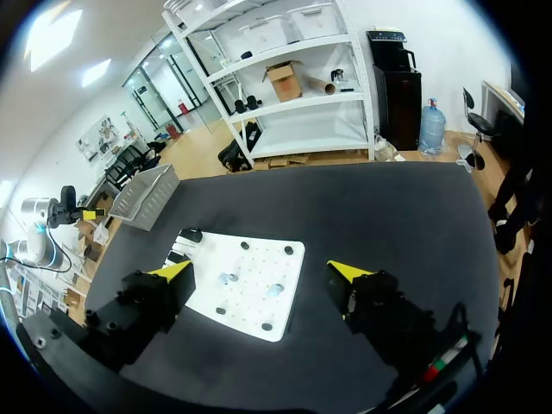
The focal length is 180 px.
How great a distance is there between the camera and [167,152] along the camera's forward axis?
3.49m

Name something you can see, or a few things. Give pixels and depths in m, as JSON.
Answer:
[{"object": "white board", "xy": [251, 260], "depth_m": 0.292}]

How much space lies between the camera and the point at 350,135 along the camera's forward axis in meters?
1.37

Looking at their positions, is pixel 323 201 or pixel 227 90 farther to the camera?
pixel 227 90

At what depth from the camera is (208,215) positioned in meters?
0.42

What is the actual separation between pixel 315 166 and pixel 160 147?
4.50m

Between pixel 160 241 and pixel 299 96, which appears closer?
pixel 160 241

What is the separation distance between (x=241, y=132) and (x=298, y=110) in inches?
25.65

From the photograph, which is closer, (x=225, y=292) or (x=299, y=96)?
(x=225, y=292)

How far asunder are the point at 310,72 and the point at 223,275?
167.0 centimetres

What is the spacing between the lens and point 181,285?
0.09 meters

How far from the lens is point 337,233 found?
270 millimetres

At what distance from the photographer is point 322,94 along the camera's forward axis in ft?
3.57

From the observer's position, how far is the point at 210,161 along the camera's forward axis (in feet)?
7.49

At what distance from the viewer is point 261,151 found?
1.68m

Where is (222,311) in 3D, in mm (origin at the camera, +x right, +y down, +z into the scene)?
(-67, 170, 238)

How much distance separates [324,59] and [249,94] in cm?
82.6

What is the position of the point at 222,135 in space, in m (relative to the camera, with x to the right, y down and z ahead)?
(-0.693, -1.047, 2.734)
